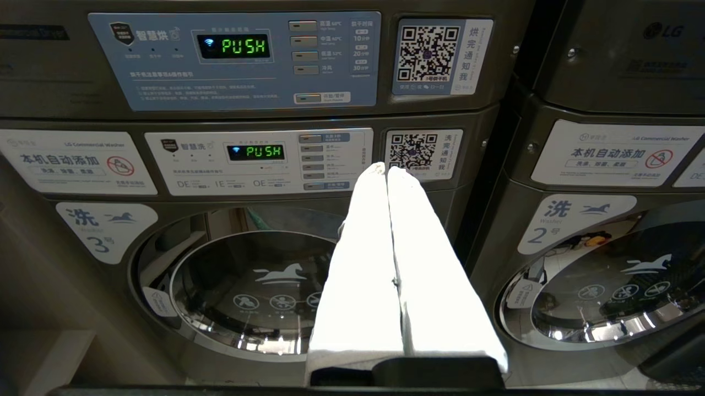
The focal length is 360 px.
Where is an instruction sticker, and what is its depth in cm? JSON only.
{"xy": [596, 154], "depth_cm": 50.8}
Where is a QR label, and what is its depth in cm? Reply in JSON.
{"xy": [429, 42], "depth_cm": 39.0}
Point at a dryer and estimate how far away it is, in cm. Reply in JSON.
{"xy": [201, 114], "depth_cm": 42.6}
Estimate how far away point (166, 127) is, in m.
0.44
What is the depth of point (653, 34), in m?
0.39
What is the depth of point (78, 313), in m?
0.78
